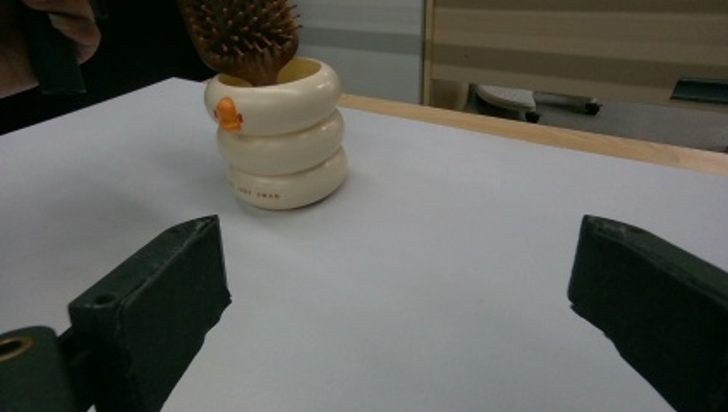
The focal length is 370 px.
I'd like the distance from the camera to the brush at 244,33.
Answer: Close to 27.1 centimetres.
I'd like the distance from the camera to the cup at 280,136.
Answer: Close to 26.5 centimetres.
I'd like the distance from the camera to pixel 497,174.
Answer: Close to 33.1 centimetres.
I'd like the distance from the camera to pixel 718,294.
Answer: Close to 6.0 centimetres.
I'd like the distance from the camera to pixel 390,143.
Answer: Close to 39.2 centimetres.
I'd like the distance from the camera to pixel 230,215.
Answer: Close to 30.3 centimetres.
